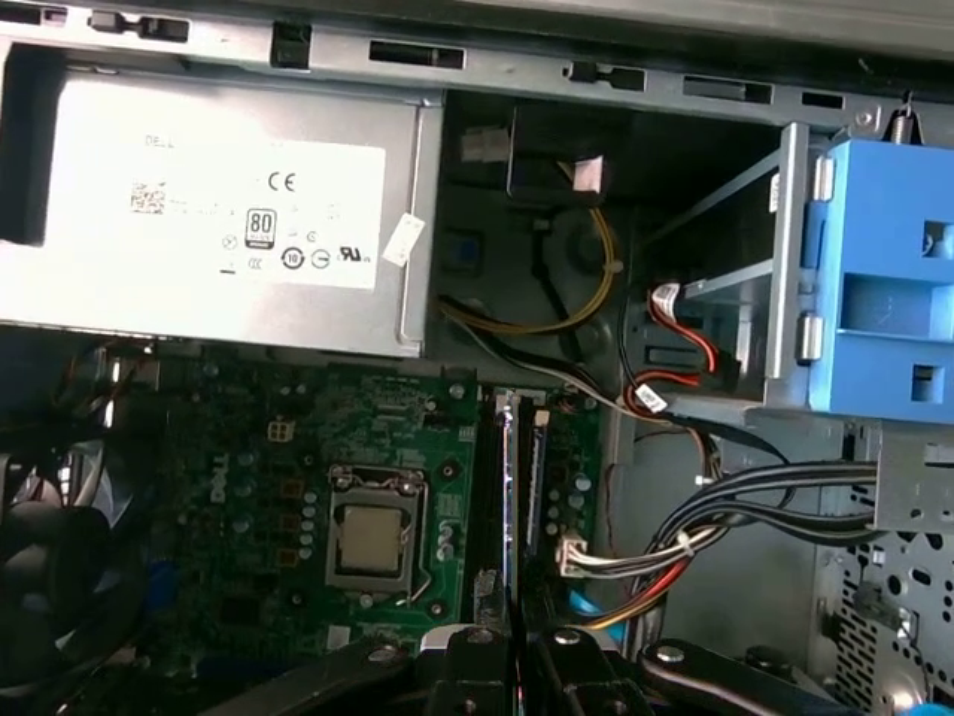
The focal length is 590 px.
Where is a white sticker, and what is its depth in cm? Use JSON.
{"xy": [261, 217], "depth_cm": 17.7}
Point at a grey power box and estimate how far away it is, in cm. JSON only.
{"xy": [224, 211], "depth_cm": 17.6}
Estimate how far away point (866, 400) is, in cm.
17.1
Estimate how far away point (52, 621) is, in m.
0.210
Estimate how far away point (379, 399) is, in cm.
32.0
